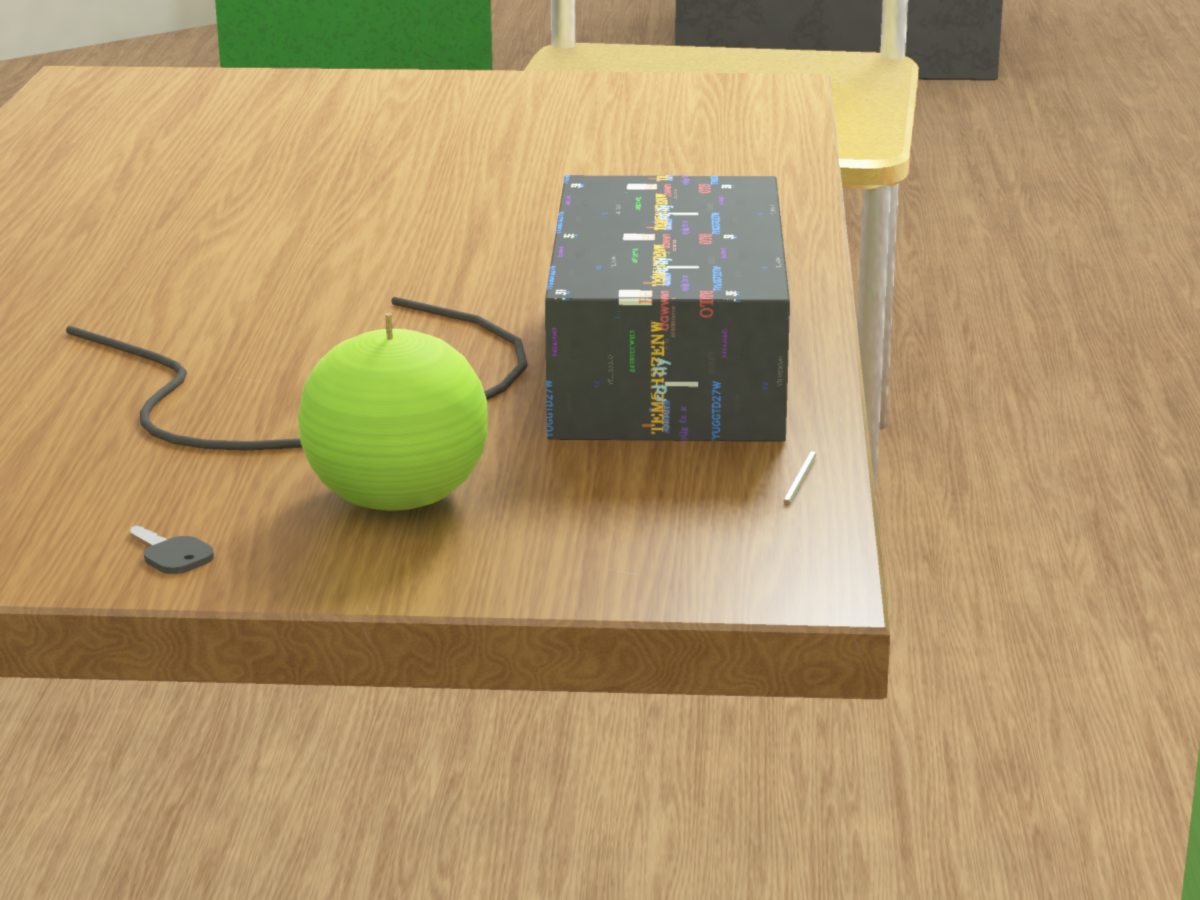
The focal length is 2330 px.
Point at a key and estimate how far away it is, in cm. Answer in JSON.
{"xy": [173, 551], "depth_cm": 88.4}
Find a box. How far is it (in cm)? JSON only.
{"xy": [667, 310], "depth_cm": 95.5}
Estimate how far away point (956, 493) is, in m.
2.67
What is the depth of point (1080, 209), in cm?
358.3
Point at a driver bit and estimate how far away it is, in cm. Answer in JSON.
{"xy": [799, 478], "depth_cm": 94.0}
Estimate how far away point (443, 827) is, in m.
2.06
